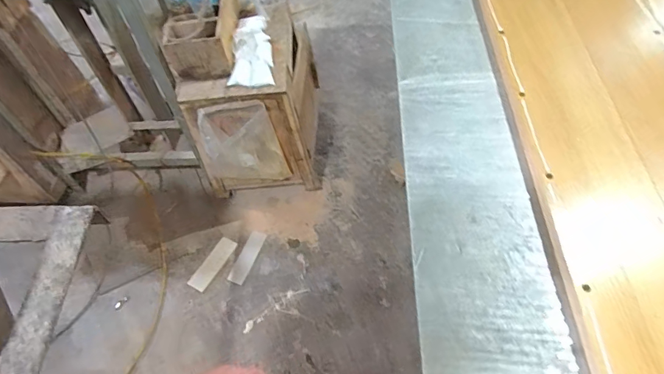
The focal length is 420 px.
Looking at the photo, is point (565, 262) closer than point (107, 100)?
Yes

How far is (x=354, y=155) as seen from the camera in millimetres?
1828

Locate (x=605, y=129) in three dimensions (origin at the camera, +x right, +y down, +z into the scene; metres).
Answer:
(0.497, -0.105, 0.758)

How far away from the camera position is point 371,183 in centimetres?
171.9

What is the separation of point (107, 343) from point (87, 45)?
120.7cm

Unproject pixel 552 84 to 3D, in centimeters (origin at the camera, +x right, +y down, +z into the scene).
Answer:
(43.2, -20.1, 81.7)

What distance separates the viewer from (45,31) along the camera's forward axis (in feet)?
6.161

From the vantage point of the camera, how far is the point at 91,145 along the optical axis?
180.4cm

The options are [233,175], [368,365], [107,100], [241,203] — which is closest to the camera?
[368,365]

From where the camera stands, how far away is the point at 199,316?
56.87 inches

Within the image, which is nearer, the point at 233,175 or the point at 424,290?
the point at 424,290

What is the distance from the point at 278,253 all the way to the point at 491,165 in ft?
3.253

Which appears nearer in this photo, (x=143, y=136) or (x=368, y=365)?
(x=368, y=365)

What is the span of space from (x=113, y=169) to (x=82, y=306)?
23.89 inches

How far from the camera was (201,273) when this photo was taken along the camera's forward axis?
1.525m

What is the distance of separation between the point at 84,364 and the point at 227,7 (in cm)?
129.4

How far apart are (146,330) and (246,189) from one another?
0.624 m

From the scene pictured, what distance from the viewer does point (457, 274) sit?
640 millimetres

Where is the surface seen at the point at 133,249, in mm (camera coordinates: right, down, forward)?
(-763, 240, 1599)

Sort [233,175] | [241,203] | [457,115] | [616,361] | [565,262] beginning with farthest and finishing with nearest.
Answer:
[241,203]
[233,175]
[457,115]
[565,262]
[616,361]

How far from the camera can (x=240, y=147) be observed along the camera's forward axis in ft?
4.239

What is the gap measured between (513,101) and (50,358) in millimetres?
1643

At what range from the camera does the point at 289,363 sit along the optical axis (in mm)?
1340
